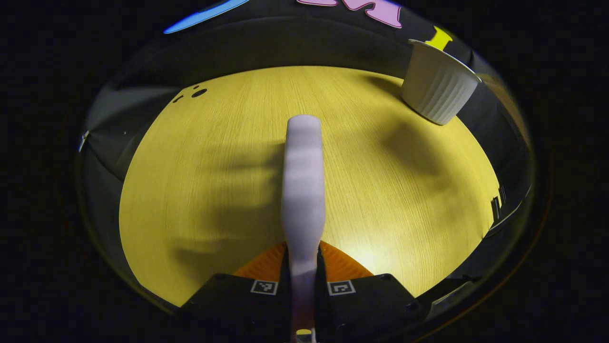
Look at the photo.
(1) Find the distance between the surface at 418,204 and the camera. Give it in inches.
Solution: 6.5 inches.
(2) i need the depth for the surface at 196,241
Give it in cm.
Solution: 13.2 centimetres.
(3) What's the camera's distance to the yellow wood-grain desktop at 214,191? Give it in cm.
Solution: 16.7 centimetres.
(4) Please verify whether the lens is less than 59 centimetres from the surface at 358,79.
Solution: Yes.
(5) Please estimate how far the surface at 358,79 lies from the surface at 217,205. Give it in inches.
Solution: 19.1 inches.
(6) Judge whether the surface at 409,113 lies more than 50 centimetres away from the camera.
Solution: No.
